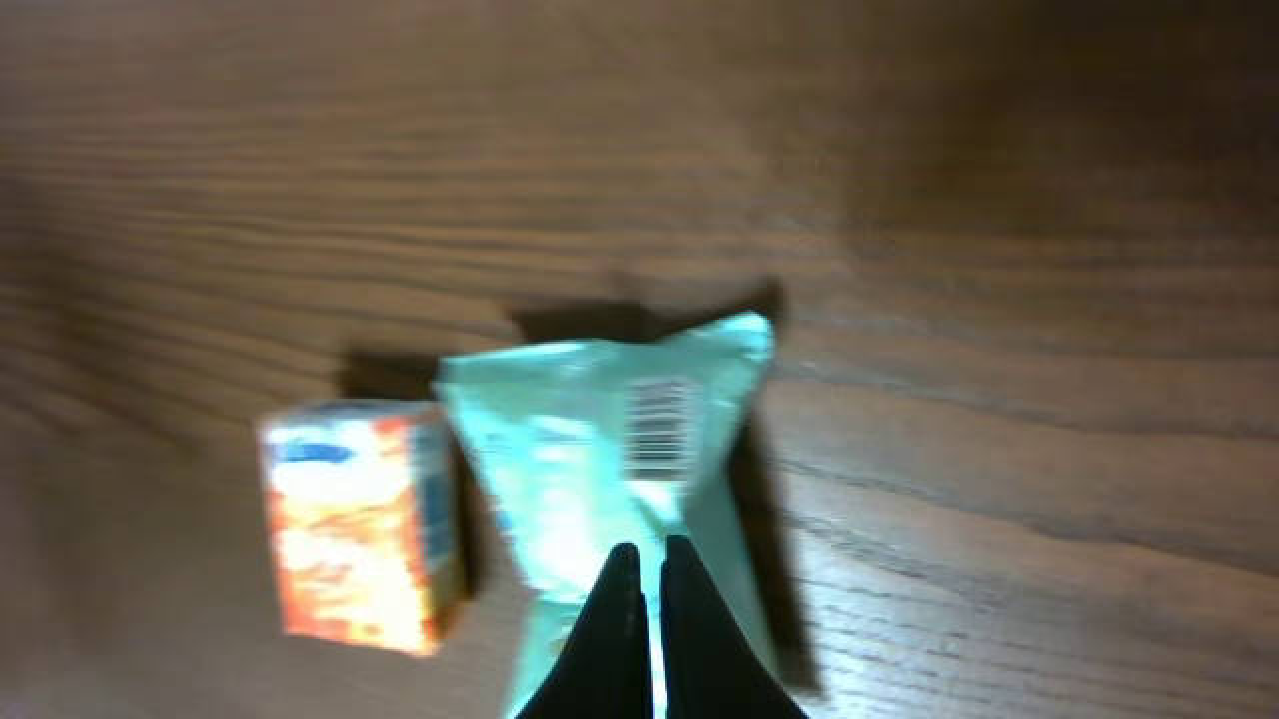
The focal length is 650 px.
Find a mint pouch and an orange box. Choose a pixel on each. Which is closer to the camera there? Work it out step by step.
Mint pouch: pixel (596, 420), depth ≈ 15.2 cm
Orange box: pixel (356, 478), depth ≈ 18.5 cm
Comparison: 15.2 < 18.5
Answer: mint pouch
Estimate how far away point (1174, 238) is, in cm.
13.0
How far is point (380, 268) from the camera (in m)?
0.208
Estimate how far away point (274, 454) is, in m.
0.194
